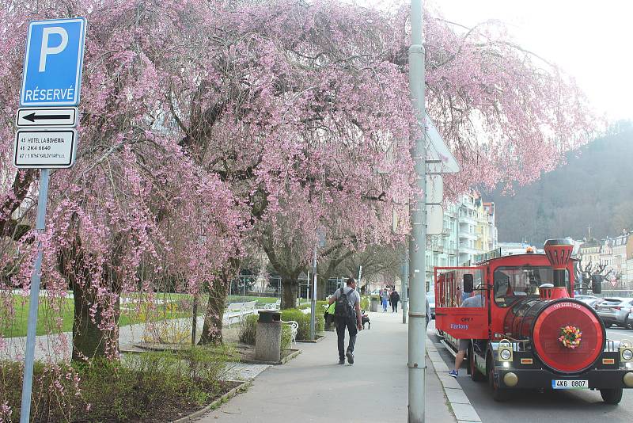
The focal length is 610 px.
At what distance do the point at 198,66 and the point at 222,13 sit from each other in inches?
63.5

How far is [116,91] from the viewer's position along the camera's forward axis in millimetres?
6648

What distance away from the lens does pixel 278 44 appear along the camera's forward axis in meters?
8.16

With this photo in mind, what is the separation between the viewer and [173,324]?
294 inches

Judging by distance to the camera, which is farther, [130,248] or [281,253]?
[281,253]

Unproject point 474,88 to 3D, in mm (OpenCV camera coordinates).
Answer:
(2381, -1856, 9148)

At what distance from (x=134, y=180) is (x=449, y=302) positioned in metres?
12.0

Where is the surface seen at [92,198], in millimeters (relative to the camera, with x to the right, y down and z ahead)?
(-1900, -111, 5137)

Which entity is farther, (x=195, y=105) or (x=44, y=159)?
(x=195, y=105)

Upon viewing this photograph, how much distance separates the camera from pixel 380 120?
24.3 feet

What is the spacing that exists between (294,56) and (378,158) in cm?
242

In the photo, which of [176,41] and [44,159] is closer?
[44,159]

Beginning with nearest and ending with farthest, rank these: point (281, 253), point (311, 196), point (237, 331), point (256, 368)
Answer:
point (311, 196), point (256, 368), point (237, 331), point (281, 253)

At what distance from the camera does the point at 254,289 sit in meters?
68.3

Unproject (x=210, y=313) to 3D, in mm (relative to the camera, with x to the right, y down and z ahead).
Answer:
(-1362, 1302, 7766)

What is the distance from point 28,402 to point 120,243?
1.84 metres

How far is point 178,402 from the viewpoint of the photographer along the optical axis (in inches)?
313

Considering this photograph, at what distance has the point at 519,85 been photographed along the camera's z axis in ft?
31.2

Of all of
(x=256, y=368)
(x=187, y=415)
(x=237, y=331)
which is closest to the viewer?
(x=187, y=415)

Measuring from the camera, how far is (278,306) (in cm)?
3122

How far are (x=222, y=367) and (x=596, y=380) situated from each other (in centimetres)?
560

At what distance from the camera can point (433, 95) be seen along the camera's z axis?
10.1m

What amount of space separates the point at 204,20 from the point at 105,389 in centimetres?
497
